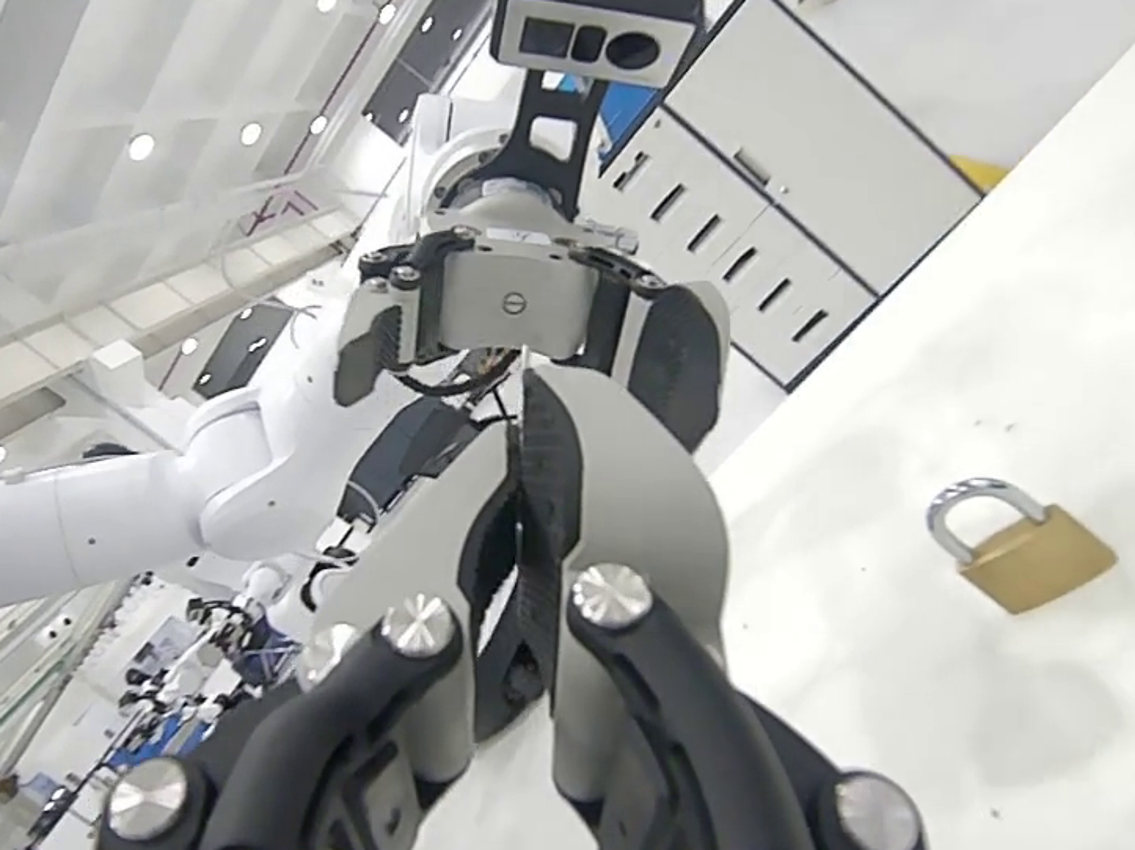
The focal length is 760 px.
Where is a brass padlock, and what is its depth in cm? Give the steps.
Position in the image: (1041, 557)
Endpoints: (978, 589), (1044, 507)
Size in pixels = √((1044 − 978)² + (589 − 507)²) = 105 px
True size ≈ 4.0 cm
Depth = focal length × true size / size in pixels = 760 × 4.0 / 105 = 29.0 cm
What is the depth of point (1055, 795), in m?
0.233
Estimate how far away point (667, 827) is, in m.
0.072
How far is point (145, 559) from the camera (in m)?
0.518
